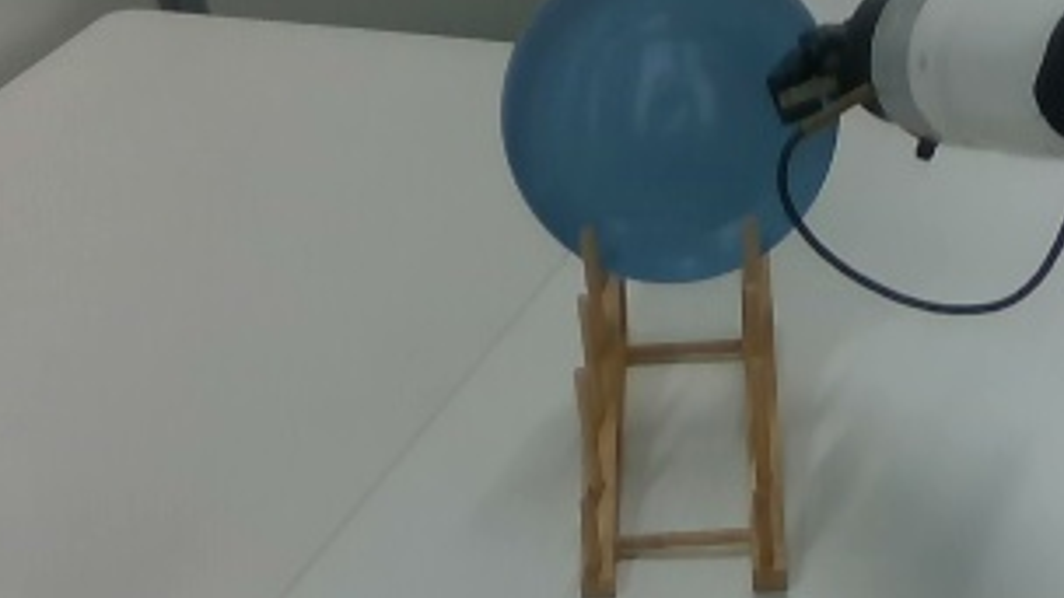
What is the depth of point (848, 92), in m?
1.115
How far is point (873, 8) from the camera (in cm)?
108.0
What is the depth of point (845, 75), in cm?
110.7
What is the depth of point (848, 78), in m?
1.104
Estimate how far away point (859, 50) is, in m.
1.084
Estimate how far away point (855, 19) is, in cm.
109.4
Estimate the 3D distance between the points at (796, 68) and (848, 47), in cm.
5.6
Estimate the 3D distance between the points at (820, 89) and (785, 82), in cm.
1.9
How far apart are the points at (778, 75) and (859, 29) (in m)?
0.067
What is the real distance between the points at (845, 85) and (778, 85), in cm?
4.3
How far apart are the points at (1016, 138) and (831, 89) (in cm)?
20.2
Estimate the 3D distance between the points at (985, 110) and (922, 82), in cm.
6.2
